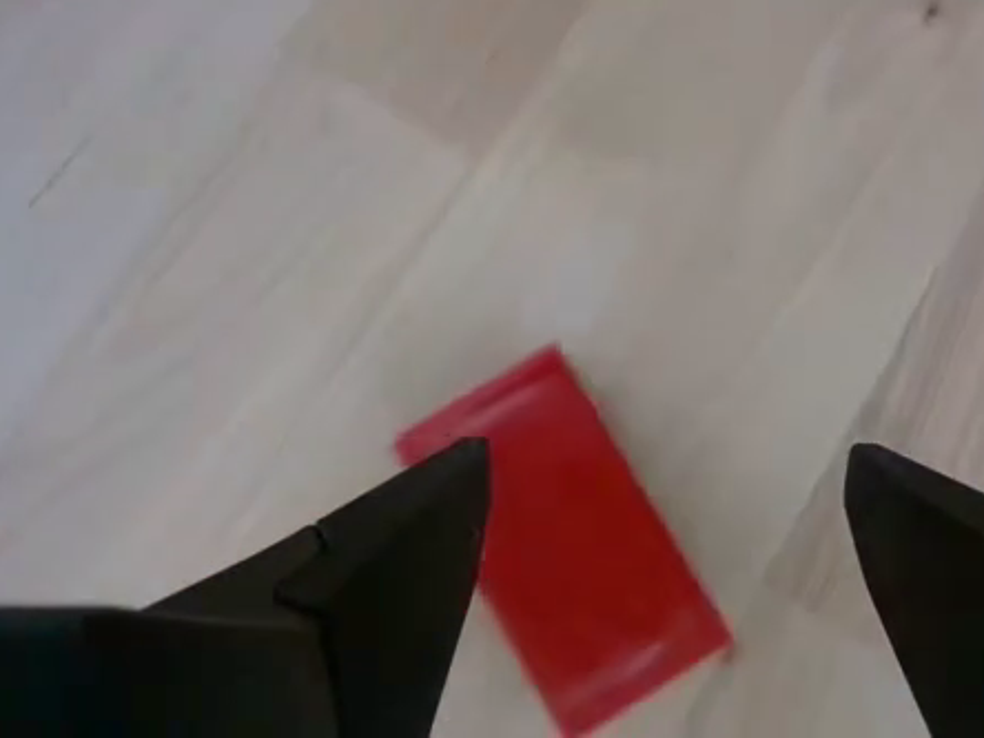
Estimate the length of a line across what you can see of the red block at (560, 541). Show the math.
Real span ~ 6.2 cm
Opposite edges: (472, 393), (651, 691)
Span in the image = sqrt((651 - 472)**2 + (691 - 393)**2) = 348 px
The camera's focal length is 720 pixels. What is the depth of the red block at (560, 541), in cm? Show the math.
Distance from the camera = focal length * real span / span in the image = 720 * 6.2 / 348 = 12.8 cm
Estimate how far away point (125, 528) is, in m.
0.13
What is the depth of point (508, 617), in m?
0.12
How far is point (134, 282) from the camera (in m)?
0.14
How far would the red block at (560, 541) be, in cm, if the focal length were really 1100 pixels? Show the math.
Distance from the camera = focal length * real span / span in the image = 1100 * 6.2 / 348 = 19.6 cm
